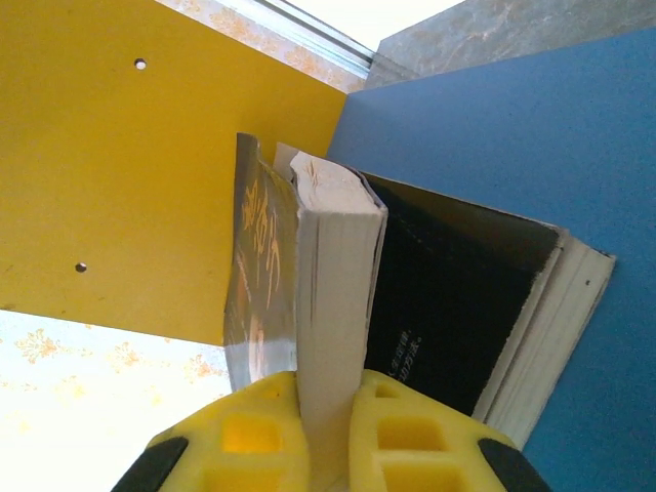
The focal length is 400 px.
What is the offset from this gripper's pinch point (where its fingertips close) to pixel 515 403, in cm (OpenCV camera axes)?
(4.3, 0.3, 0.2)

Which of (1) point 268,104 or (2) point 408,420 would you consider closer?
(2) point 408,420

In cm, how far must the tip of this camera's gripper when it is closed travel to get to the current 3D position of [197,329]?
21.2

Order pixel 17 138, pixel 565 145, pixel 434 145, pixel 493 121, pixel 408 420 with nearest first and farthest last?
pixel 408 420
pixel 565 145
pixel 493 121
pixel 434 145
pixel 17 138

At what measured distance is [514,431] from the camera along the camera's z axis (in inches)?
3.84

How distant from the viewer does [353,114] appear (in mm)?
261

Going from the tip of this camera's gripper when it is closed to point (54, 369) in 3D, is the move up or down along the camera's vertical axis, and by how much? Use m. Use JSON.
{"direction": "down", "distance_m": 0.168}

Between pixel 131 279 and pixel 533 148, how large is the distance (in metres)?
0.241

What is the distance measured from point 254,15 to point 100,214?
505 mm

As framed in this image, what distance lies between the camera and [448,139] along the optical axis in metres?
0.164

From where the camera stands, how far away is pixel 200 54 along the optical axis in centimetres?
24.1

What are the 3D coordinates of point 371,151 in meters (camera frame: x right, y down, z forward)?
(0.022, -0.051, 0.224)

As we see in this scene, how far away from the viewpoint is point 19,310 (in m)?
0.240

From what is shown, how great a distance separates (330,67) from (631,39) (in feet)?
2.082

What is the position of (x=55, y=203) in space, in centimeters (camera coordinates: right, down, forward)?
(-16.3, -2.3, 23.3)

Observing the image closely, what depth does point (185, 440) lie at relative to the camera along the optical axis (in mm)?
63

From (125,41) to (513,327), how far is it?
0.249 m

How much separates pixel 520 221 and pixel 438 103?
107 mm

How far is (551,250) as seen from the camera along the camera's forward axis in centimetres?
8.4

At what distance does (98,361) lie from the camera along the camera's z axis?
658mm

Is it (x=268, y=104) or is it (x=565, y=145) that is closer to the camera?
(x=565, y=145)

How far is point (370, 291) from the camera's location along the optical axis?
69 mm

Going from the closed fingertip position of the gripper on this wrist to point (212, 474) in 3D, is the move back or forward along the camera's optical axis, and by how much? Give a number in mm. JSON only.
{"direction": "back", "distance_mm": 35}

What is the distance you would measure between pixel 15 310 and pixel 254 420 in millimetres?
245

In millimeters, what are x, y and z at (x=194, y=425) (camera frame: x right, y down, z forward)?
(-23, 31, 67)

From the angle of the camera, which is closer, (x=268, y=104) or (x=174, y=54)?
(x=174, y=54)

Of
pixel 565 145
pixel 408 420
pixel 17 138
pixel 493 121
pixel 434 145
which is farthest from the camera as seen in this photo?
pixel 17 138
